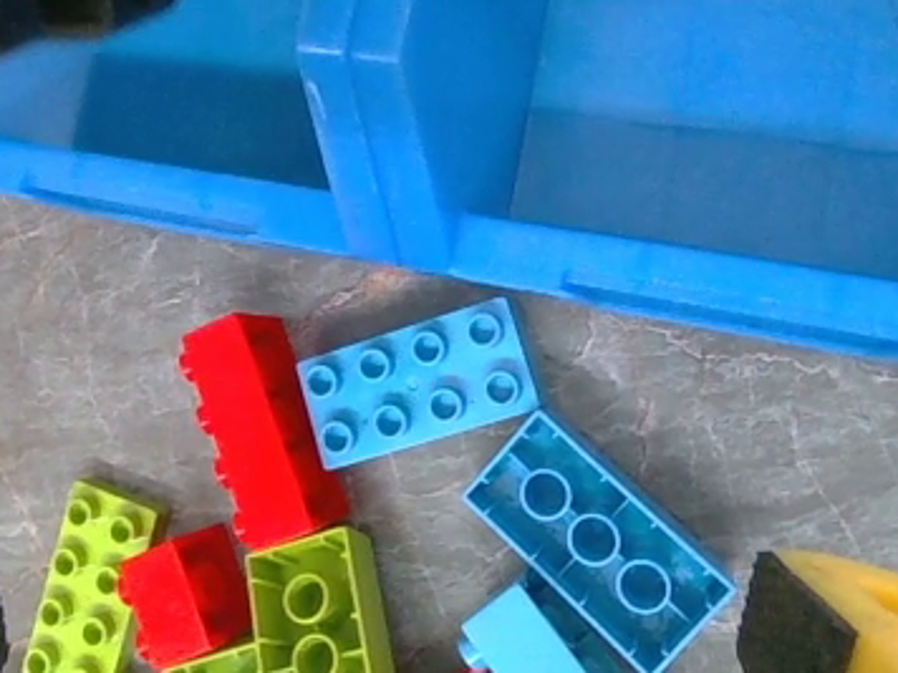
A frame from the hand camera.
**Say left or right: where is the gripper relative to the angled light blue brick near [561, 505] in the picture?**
Left

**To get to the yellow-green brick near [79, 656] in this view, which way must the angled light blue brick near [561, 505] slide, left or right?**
Left

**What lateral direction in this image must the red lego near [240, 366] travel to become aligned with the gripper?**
Right

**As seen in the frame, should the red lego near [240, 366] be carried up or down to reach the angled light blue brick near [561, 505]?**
Down

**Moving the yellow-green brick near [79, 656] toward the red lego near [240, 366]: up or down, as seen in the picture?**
Up

